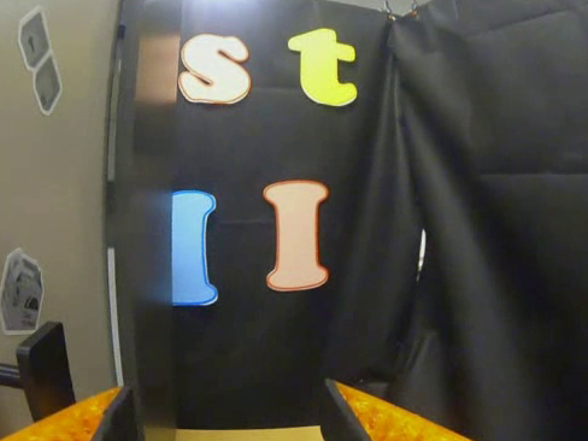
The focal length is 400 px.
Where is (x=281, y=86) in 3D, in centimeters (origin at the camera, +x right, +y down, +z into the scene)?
(-2.1, -38.3, 91.5)

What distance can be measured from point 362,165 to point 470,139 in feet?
1.038

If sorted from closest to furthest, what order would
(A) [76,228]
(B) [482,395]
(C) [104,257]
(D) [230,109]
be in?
(A) [76,228], (C) [104,257], (B) [482,395], (D) [230,109]

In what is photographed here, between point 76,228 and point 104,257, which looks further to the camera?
point 104,257

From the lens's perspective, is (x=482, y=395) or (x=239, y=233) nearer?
(x=482, y=395)

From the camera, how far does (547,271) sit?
55.6cm

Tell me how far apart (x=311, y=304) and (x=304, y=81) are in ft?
2.123

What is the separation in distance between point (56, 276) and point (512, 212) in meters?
0.712

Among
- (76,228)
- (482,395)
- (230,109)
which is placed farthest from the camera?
(230,109)

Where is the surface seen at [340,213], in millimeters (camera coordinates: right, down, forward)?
(119, -19, 972)

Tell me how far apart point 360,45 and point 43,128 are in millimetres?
1023

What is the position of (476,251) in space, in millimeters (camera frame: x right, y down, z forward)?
(384, 68, 735)

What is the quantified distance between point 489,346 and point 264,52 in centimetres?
92.7

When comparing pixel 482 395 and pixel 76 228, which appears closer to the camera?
pixel 76 228

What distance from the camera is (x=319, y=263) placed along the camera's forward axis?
96.1 cm

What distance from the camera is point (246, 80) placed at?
0.883 meters

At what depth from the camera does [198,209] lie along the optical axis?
81.8 centimetres

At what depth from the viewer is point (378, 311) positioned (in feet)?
3.128

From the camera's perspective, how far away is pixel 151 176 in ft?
1.266

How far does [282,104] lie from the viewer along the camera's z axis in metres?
0.915

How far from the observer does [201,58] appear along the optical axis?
33.22 inches

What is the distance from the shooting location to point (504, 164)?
0.654m

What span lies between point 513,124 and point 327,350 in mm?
770
